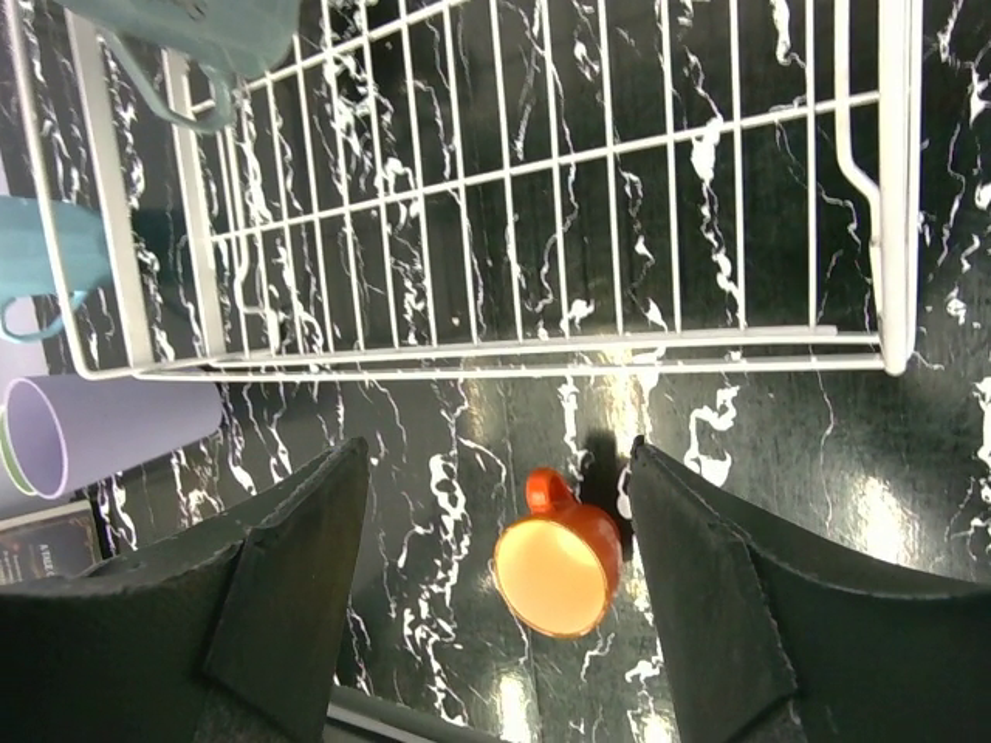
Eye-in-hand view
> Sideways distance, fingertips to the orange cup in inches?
right 1.2 inches
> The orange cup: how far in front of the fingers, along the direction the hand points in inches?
around 1.7 inches
